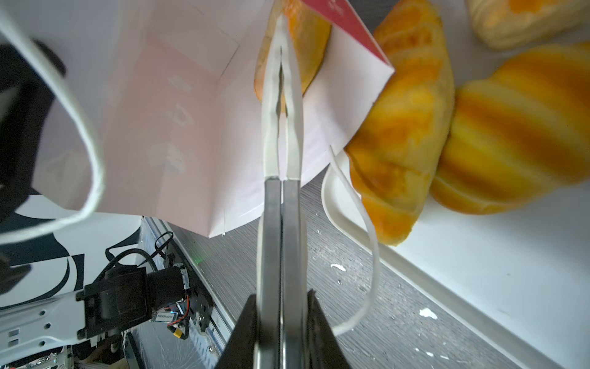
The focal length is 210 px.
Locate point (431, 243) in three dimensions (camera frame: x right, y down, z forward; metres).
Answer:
(0.112, 0.040, 0.155)

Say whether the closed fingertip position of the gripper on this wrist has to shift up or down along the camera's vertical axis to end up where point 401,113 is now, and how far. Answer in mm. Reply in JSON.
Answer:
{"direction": "up", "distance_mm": 87}

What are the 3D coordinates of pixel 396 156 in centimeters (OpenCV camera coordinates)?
(6.5, -1.5, 11.7)

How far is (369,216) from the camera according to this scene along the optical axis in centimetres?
14.0

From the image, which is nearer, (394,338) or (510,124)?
(510,124)

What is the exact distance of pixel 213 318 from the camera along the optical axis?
0.36 m

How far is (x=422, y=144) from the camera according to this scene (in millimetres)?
112

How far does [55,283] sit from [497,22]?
0.89 metres

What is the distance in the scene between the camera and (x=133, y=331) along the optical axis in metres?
0.66

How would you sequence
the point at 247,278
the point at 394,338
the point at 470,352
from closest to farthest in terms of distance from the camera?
the point at 470,352 → the point at 394,338 → the point at 247,278

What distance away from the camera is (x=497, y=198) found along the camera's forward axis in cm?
11.0

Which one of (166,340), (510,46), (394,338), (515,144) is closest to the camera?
(515,144)

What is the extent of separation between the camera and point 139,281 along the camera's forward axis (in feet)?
1.14

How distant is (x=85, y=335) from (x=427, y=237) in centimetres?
43.3

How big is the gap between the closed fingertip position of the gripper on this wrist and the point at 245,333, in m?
0.03

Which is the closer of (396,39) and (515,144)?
(515,144)

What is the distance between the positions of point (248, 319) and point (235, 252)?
0.26 m

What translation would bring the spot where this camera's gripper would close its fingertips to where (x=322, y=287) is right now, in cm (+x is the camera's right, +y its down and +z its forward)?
(4.3, 5.1, 12.5)

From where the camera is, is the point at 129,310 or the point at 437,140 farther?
the point at 129,310

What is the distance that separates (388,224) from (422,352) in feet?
0.36

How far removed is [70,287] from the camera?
0.57 meters

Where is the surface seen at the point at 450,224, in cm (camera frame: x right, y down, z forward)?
(12.0, 2.6, 14.7)

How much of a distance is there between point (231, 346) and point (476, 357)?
0.579ft

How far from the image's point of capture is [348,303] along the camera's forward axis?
20.0 cm

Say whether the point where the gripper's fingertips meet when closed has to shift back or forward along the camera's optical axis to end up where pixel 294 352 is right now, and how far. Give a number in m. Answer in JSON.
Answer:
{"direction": "back", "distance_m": 0.024}

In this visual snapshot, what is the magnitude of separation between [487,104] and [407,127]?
3.6 cm

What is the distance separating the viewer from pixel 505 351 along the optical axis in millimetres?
127
